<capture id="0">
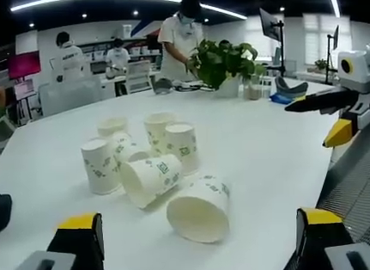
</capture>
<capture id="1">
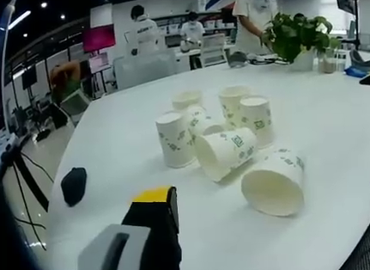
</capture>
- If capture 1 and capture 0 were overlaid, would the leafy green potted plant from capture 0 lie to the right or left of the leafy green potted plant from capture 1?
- left
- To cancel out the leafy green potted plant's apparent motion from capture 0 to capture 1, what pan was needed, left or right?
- right
